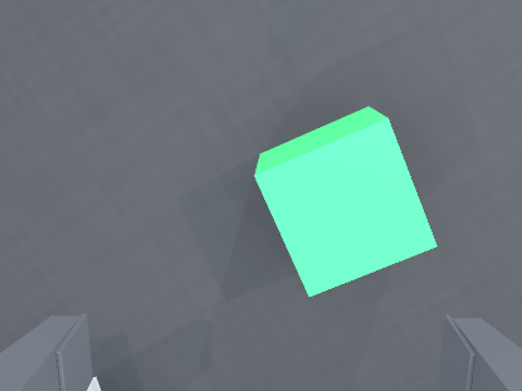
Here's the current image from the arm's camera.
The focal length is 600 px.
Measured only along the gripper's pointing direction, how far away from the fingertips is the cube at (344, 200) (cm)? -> 5.9 cm.
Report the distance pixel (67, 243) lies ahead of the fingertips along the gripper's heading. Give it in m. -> 0.108 m.
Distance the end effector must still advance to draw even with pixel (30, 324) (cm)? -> 10.8 cm.
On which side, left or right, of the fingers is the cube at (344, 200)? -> Right.
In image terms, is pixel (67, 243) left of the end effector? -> Yes.
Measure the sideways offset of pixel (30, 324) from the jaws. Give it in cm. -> Left by 10.2 cm.
